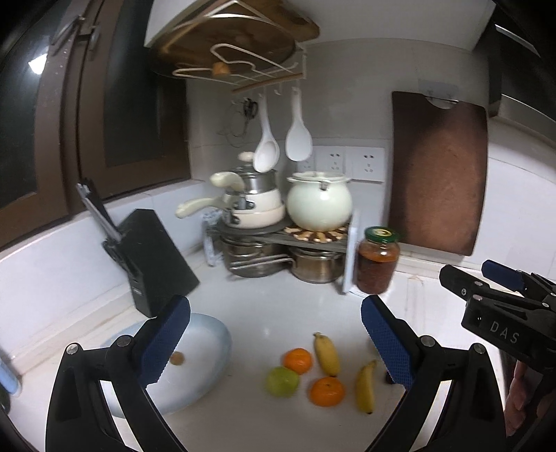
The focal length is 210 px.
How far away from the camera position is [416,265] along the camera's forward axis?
1.640 feet

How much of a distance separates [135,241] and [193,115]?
0.43 metres

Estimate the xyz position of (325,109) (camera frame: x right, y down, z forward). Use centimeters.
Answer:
(13.7, -34.8, 49.8)

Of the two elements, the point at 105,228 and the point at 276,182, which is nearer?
the point at 105,228

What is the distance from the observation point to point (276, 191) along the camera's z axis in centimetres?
54.2

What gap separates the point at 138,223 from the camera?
0.35 metres

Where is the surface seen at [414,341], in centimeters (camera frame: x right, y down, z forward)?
(5.6, 4.2, 6.4)

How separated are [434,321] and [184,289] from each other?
0.59 meters

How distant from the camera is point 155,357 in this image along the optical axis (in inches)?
2.61

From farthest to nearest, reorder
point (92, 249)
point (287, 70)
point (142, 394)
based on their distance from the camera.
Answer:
point (287, 70), point (92, 249), point (142, 394)

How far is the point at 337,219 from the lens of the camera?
46.7 cm

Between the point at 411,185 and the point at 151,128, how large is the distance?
71.0 cm

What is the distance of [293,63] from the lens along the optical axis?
15.33 inches

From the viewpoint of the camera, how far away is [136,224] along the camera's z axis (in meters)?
0.35

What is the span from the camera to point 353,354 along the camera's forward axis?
1.020 feet

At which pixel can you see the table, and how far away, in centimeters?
[278,313], 43.1 centimeters

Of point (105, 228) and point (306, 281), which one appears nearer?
point (105, 228)

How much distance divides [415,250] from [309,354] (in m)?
0.42

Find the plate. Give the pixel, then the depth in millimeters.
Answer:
(209, 348), 335 millimeters
